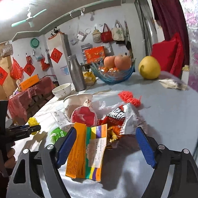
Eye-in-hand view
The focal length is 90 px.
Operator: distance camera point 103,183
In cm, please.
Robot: 10.7 cm.
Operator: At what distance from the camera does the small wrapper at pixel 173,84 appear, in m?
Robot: About 0.311 m.
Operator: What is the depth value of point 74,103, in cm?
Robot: About 25.8 cm.
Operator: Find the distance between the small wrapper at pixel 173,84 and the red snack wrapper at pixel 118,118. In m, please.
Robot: Just about 0.341 m.
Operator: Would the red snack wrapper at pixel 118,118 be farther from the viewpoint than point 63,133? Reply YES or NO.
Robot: NO.
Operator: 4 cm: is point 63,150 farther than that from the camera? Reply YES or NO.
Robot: YES.
